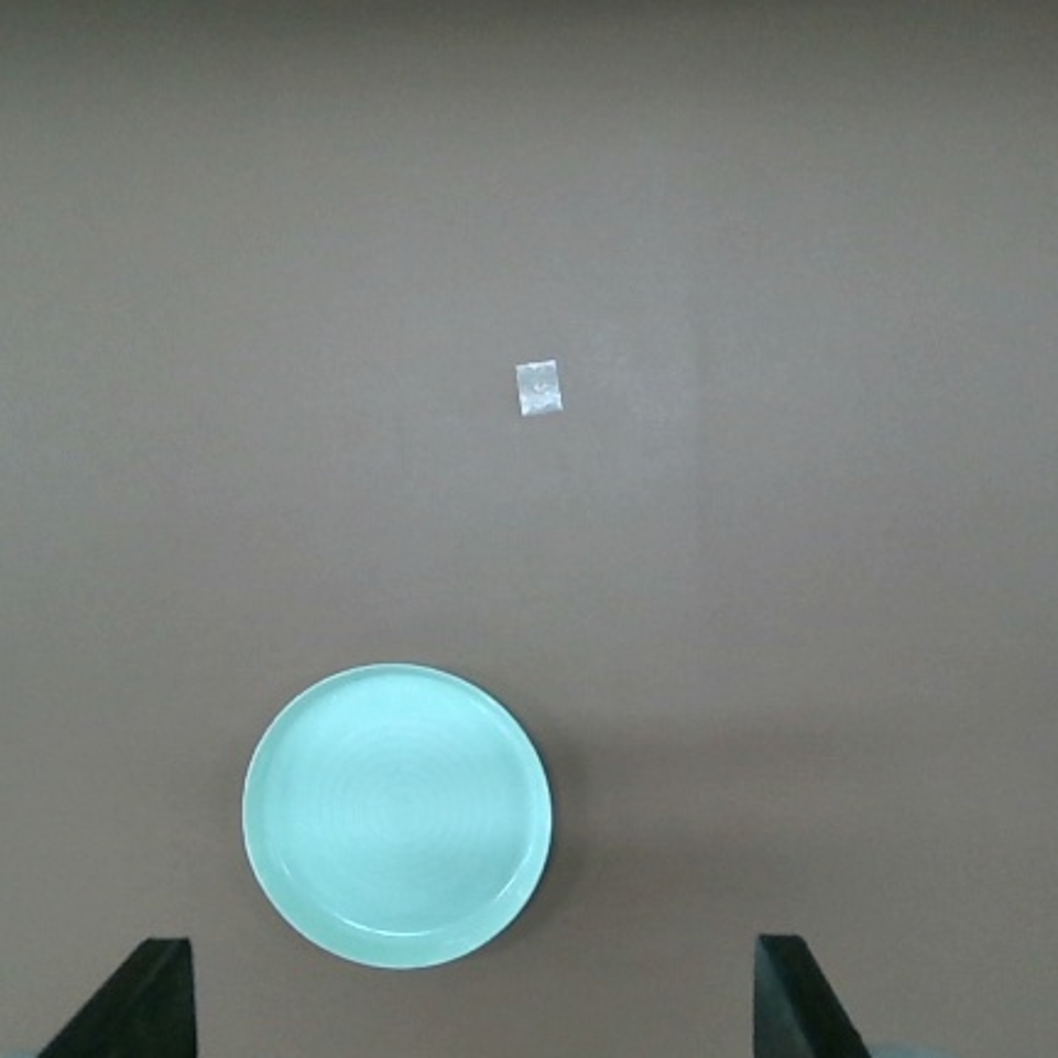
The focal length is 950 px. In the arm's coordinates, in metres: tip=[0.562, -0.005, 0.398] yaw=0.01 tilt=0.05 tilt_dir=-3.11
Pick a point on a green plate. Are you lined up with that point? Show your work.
Green plate: pixel (397, 816)
Where the gripper would land: (552, 641)
Error right in the image: about -0.095 m
Error up in the image: about -0.105 m
Image right, in the arm's axes = (cos(yaw), sin(yaw)) = (cos(0.01), sin(0.01)) = (1.000, 0.010)
Image up, in the arm's axes = (-sin(yaw), cos(yaw)) = (-0.010, 1.000)
Move = error right * image right + error up * image up = -0.095 * (1.000, 0.010) + (-0.105) * (-0.010, 1.000) = (-0.094, -0.106) m
Goal = tip + move = (0.562, -0.005) + (-0.094, -0.106) = (0.468, -0.111) m
Length of the move = sqrt((-0.094)^2 + (-0.106)^2) = 0.142 m
Lined up (within 0.02 m)? 0.142 >= 0.02, so no
